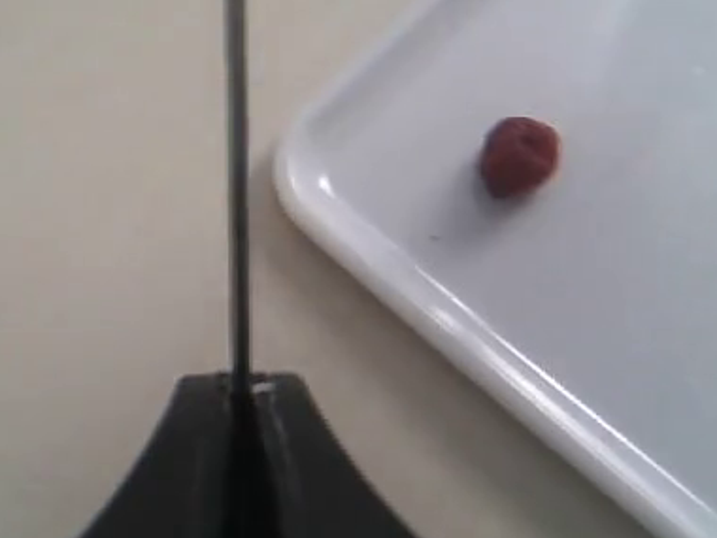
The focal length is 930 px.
Q: Versus the tiny reddish crumb, is the white tray seen at (646,308) further right or further left in the image?
A: right
Q: Hey, quick question: would the tiny reddish crumb be too wide for the gripper if the fingers open to 1 centimetre?
A: yes
Q: which way does the tiny reddish crumb move in the image to get to the white tray seen at (646,308), up or down?
A: down
